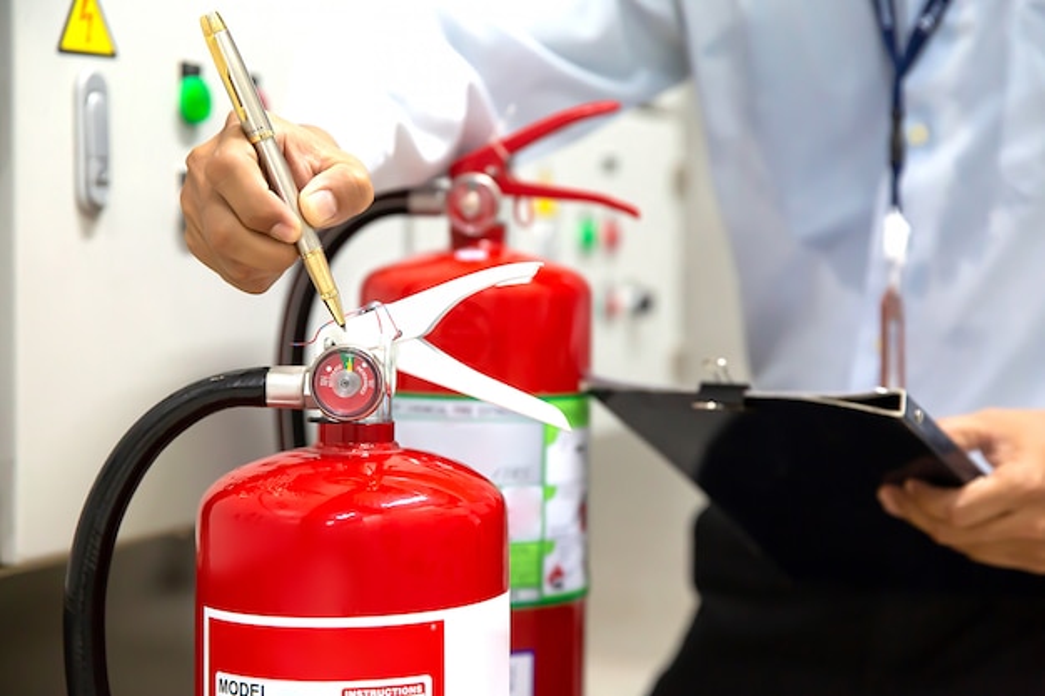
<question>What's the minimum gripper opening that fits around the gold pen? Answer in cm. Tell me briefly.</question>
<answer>Approximately 0.9 cm.</answer>
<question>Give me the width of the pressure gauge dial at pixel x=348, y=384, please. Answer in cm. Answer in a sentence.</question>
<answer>It's about 3.0 cm across.</answer>
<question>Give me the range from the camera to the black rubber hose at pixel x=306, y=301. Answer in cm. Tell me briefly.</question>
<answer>102.7 cm from the camera.</answer>
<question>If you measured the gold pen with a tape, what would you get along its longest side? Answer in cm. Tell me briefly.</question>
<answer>Maybe 13.7 cm.</answer>
